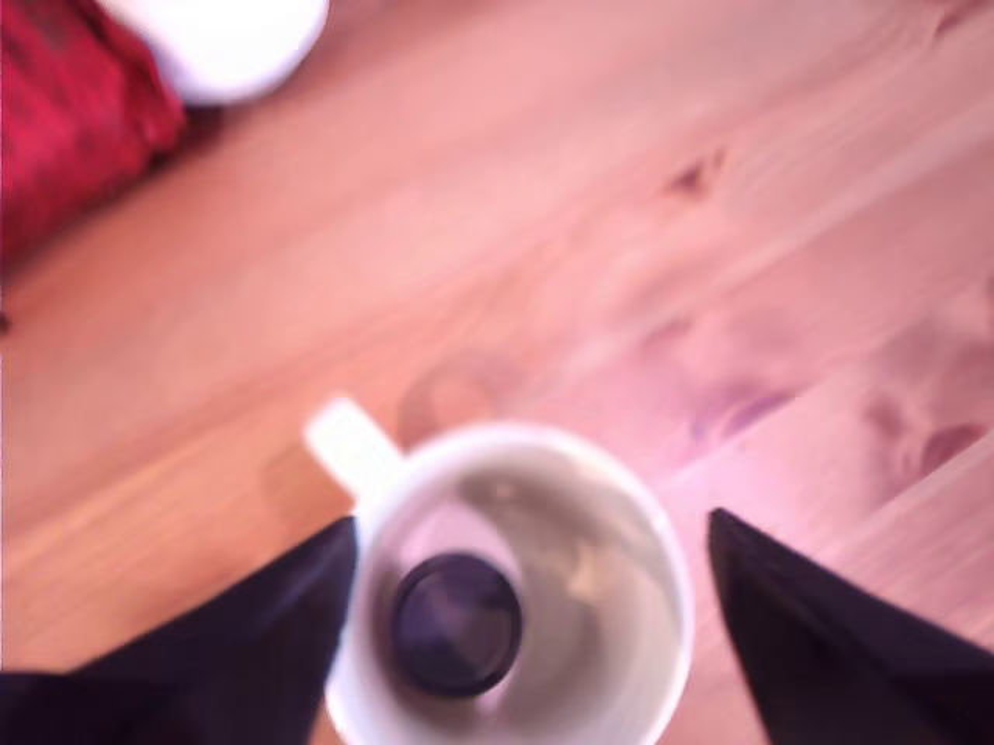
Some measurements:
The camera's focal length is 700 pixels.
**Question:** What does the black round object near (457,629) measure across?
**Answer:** 1.6in

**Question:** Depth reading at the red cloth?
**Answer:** 8.3in

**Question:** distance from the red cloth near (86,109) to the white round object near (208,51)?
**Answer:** 1.8in

